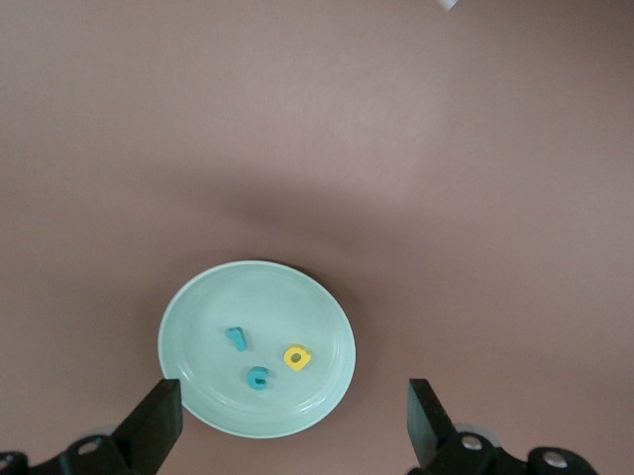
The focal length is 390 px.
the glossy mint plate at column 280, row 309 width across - 20 centimetres.
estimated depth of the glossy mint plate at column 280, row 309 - 39 centimetres.
